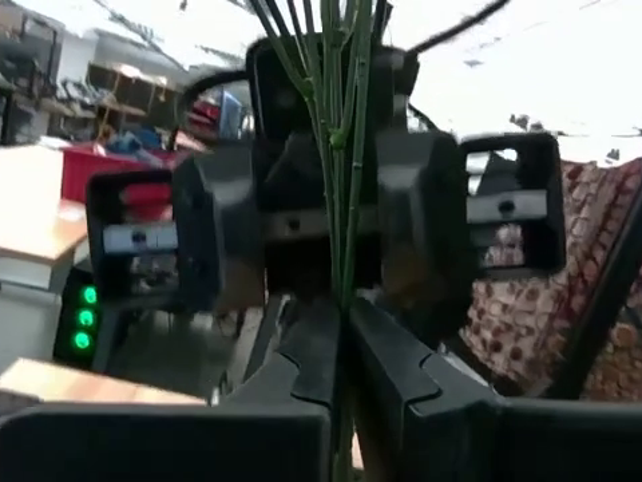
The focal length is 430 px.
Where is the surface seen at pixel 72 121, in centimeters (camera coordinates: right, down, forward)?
(-267.5, -129.0, 453.8)

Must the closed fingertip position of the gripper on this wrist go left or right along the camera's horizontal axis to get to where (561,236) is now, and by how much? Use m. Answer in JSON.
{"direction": "right", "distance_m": 0.085}

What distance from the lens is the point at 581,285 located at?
264.9 centimetres

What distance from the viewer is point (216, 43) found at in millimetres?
4577

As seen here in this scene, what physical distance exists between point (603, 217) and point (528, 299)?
76.0 cm

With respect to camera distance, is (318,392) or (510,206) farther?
(510,206)

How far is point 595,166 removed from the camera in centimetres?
286.6

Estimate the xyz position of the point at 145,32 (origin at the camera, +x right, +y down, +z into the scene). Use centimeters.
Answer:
(-185.9, -219.5, 448.2)

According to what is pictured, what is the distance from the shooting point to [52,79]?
442.8cm

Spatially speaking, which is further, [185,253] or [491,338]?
[491,338]

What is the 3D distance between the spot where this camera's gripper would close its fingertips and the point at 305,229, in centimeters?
5.7

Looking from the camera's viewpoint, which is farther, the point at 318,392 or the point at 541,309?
the point at 541,309

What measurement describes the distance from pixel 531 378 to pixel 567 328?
0.426 metres

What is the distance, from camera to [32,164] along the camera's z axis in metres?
2.131

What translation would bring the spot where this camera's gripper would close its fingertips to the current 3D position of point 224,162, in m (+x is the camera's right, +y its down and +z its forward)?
(-0.038, -0.046, 0.034)

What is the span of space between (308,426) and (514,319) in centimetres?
350.0

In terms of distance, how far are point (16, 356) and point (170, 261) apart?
7.727 feet

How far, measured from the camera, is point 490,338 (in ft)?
11.178

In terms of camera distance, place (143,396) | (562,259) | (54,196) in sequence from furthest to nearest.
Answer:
(54,196) → (143,396) → (562,259)

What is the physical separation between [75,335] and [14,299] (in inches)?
33.27

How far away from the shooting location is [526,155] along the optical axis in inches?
6.77

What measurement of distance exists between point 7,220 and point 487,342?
3.234m

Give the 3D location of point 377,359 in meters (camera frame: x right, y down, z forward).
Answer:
(0.010, 0.020, 0.074)

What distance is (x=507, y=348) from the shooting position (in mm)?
3170

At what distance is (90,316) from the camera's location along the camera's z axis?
6.449ft

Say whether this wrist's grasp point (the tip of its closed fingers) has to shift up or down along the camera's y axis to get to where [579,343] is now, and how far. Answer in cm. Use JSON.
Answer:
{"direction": "down", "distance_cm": 11.5}

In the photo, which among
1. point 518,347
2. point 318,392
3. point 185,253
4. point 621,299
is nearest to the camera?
point 318,392
